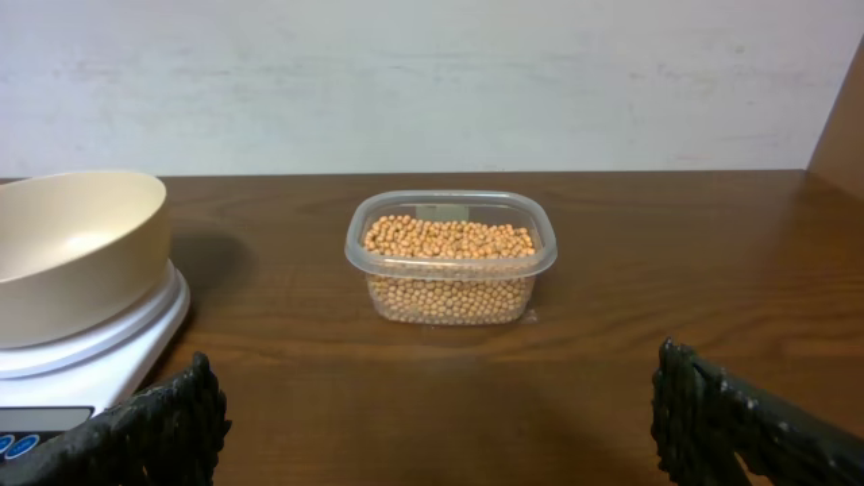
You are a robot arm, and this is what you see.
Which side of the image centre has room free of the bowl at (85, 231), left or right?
right
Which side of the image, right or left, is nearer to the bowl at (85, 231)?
left
